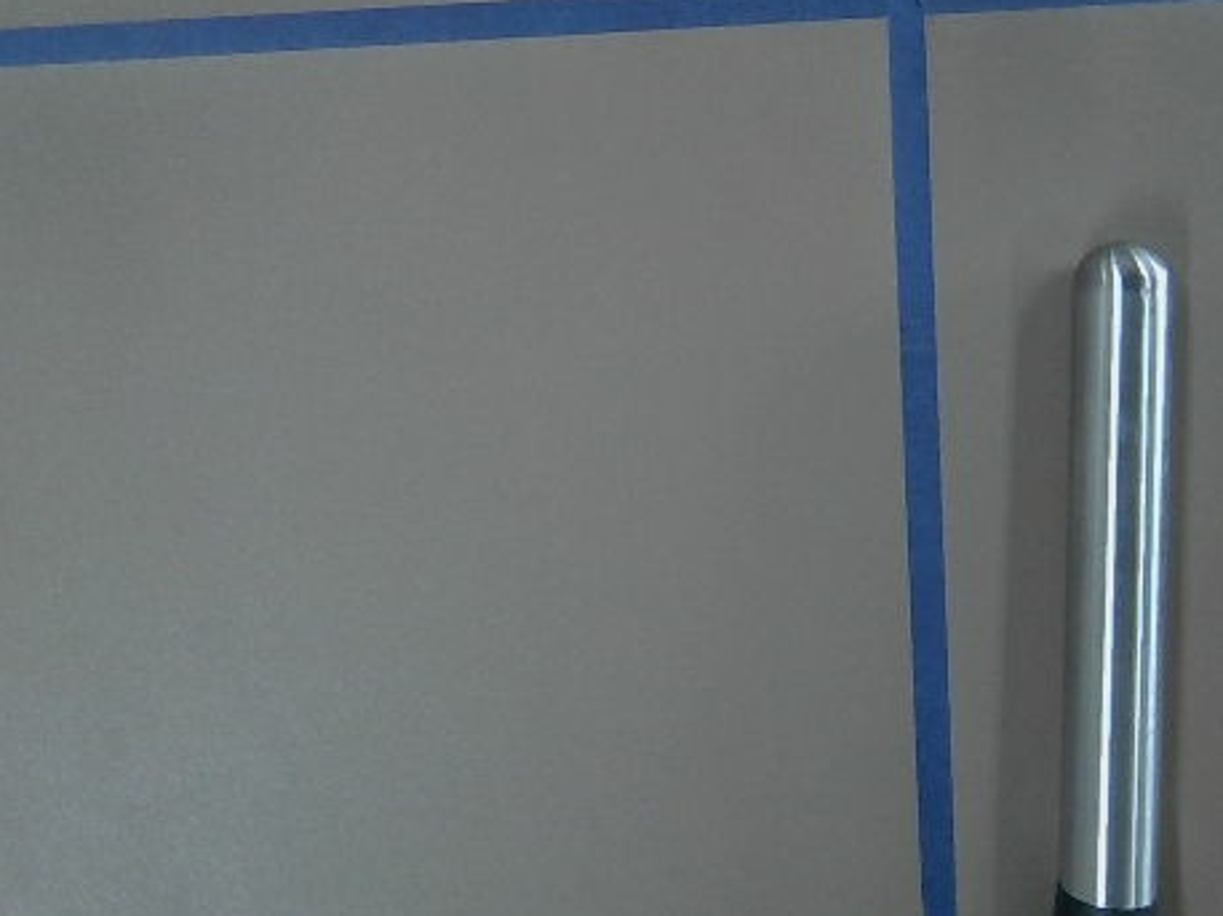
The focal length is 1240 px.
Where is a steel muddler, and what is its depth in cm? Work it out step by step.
Position in the image: (1114, 604)
Edge pixels: (1068, 594), (1172, 598)
Apparent size = √((1172 − 1068)² + (598 − 594)²) = 104 px
Physical size ≈ 2.9 cm
Depth = focal length × physical size / apparent size = 1240 × 2.9 / 104 = 34.6 cm
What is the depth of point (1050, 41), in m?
0.330
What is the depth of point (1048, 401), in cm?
33.8
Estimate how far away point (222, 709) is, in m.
0.347
